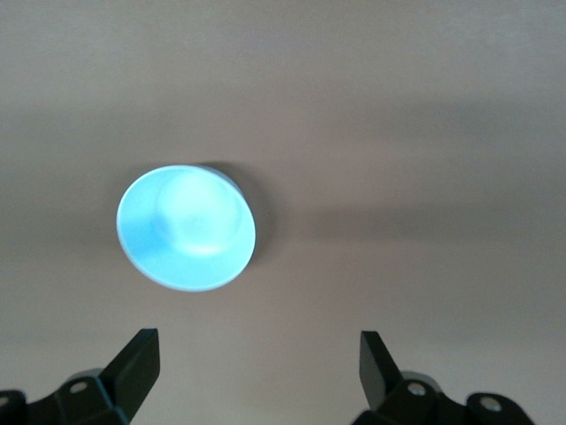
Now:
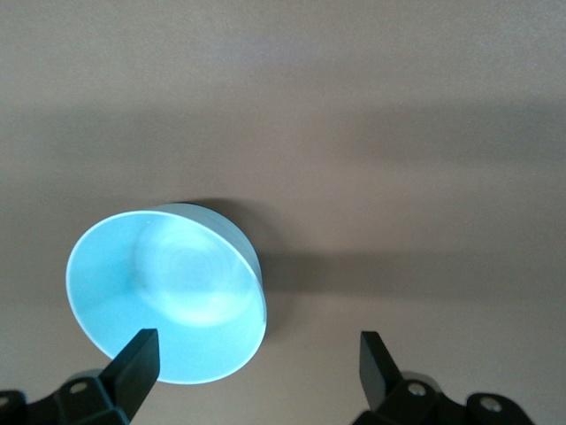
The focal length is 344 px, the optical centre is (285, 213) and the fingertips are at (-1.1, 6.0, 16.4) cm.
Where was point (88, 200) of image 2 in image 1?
[121, 165]
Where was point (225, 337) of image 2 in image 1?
[224, 261]
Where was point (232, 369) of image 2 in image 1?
[229, 276]
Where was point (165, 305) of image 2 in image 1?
[179, 241]
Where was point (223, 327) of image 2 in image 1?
[222, 254]
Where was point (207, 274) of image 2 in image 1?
[211, 216]
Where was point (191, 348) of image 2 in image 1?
[199, 270]
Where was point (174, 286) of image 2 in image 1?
[186, 227]
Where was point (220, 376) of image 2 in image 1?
[219, 284]
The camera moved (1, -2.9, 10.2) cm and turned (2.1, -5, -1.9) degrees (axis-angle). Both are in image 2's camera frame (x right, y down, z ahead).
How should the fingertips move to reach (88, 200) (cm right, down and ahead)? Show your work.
Same point in image 1: (121, 165)
Lens distortion: small
Corrected for the turn = (121, 165) rotated by (-2.1, 5, 1.9) degrees = (158, 175)
Parallax in x = 158 − 88 = 70 px
Pixels from centre = 158 − 285 = -127 px
Depth = (focal length × move right − pixels from centre × move ahead) / parallax = (344 × 1 − (-127) × 10.2) / 70 = (344 − (-1295.4)) / 70 = 1639.4 / 70 = 23.4 cm
Right of the camera = (x − centre x) × depth / focal length = (88 − 285) × 23.4 / 344 = -13.4 cm
Down from the camera = (y − centre y) × depth / focal length = (200 − 213) × 23.4 / 344 = -0.9 cm
Offset = (right, down, depth) − fingertips = (-13.4, -0.9, 23.4) − (-1.1, 6.0, 16.4) = (-12.3, -6.9, 7.0) cm
Between the fingers? no
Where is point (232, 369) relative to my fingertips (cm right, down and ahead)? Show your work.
Same point in image 1: (229, 276)
Lens distortion: small
Corrected for the turn = (229, 276) rotated by (-2.1, 5, 1.9) degrees = (257, 287)
Parallax in y = 287 − 369 = -82 px
Pixels from centre = 287 − 213 = 74 px
Depth = (focal length × move down − pixels from centre × move ahead) / parallax = (344 × (-2.9) − 74 × 10.2) / (-82) = (-997.6 − 754.8) / (-82) = -1752.4 / (-82) = 21.4 cm
Right of the camera = (x − centre x) × depth / focal length = (232 − 285) × 21.4 / 344 = -3.3 cm
Down from the camera = (y − centre y) × depth / focal length = (369 − 213) × 21.4 / 344 = 9.7 cm
Offset = (right, down, depth) − fingertips = (-3.3, 9.7, 21.4) − (-1.1, 6.0, 16.4) = (-2.2, 3.7, 5.0) cm
Between the fingers? no
